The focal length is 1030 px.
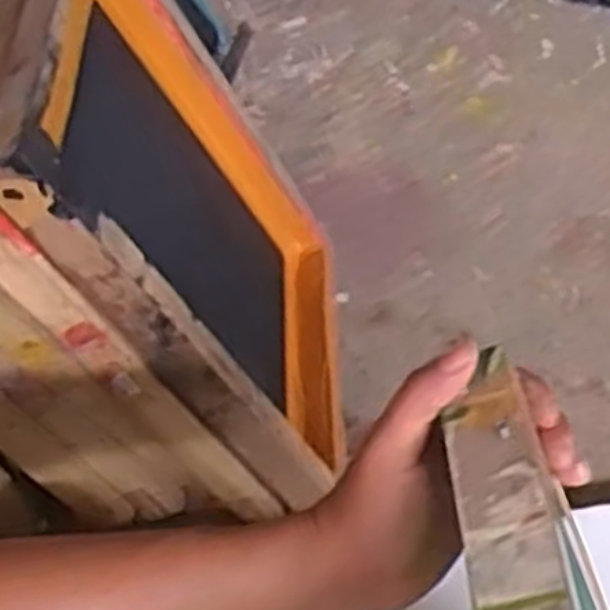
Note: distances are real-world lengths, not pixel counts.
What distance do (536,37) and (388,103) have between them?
0.285 m

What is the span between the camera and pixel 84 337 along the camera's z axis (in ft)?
2.322

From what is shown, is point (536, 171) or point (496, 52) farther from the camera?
point (496, 52)

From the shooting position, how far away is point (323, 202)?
3.942 ft

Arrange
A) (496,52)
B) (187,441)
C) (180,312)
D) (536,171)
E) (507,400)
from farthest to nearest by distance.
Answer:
(496,52), (536,171), (187,441), (180,312), (507,400)

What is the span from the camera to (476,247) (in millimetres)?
1160

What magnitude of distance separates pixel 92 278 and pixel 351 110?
711 millimetres

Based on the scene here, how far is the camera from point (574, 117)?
4.411ft

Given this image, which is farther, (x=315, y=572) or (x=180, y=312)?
(x=180, y=312)

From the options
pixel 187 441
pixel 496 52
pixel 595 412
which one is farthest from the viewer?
pixel 496 52

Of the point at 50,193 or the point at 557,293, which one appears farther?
the point at 557,293

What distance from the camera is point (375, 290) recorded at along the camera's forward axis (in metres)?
1.110

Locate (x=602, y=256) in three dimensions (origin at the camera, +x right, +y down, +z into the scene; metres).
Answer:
(0.332, -0.054, 1.148)

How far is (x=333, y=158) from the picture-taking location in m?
1.257

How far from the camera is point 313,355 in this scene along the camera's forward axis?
1.041 meters

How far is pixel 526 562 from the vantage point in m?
0.391

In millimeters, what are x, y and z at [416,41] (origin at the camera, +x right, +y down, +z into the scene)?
(156, -365, 1435)

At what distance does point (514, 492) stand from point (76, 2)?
506 mm

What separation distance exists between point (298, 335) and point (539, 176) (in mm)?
397

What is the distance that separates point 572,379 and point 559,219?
0.234m

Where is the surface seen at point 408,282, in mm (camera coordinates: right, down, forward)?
(113, -25, 1124)

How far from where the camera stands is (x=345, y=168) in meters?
1.246
